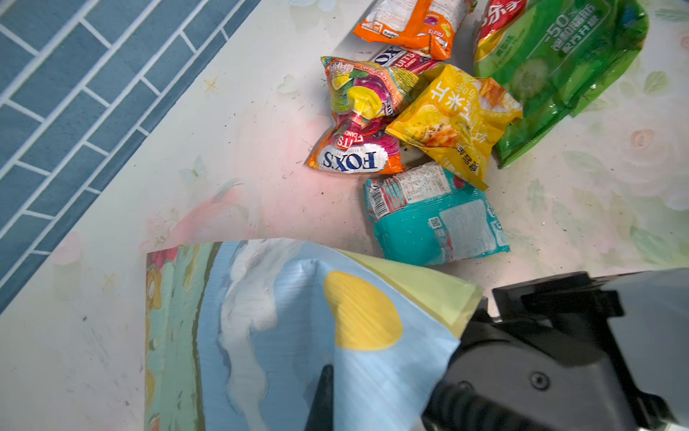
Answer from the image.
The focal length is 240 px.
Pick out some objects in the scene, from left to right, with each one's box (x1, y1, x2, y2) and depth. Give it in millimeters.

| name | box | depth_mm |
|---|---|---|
| Fox's candy bag | [307, 117, 404, 174] | 302 |
| orange snack bag | [307, 57, 428, 174] | 278 |
| Fox's candy bag | [353, 0, 475, 60] | 314 |
| teal snack package | [364, 162, 510, 266] | 277 |
| Fox's candy bag | [371, 45, 442, 74] | 338 |
| yellow snack bag | [386, 65, 522, 191] | 261 |
| green snack bag | [474, 0, 648, 167] | 252 |

